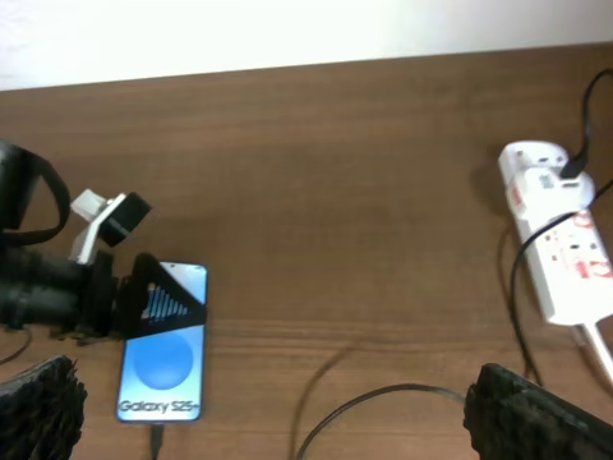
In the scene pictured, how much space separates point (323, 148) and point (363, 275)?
18.0 cm

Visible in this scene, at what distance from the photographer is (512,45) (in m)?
0.600

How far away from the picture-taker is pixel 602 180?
1.614 feet

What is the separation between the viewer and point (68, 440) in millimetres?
87

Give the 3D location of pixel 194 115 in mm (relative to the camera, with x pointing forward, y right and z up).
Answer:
(577, -159, 162)

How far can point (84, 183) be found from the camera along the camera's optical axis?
1.728 feet

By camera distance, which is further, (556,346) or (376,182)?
(376,182)

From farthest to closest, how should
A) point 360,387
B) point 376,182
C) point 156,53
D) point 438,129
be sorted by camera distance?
point 156,53 → point 438,129 → point 376,182 → point 360,387

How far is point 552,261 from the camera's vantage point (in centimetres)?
41.7

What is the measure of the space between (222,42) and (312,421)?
0.493 meters

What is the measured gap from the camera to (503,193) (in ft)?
1.603

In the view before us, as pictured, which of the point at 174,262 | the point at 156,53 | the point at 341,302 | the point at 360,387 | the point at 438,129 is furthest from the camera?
the point at 156,53

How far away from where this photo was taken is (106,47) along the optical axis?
57.1 cm

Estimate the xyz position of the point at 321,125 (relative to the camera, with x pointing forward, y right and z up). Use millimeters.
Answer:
(554, 19, 138)

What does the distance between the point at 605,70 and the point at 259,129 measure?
1.538 feet

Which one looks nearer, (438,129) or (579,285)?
(579,285)

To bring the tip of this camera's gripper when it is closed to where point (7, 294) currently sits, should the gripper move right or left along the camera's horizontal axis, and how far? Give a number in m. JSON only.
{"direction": "left", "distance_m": 0.198}

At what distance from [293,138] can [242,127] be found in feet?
0.245

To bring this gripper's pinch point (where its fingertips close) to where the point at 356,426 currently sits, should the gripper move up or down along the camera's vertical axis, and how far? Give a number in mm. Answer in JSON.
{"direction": "down", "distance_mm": 141}

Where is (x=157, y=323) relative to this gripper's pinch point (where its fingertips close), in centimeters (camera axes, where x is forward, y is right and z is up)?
(22.1, -10.9, -3.8)

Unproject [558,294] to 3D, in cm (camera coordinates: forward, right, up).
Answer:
(40.0, 23.4, -6.0)

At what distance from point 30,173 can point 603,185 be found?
22.49 inches

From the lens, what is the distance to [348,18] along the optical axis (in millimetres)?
551

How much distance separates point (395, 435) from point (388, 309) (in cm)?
11.4

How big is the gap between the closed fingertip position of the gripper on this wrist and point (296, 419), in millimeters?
315

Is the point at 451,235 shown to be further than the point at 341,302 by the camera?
Yes

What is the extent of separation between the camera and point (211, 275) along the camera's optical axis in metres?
0.452
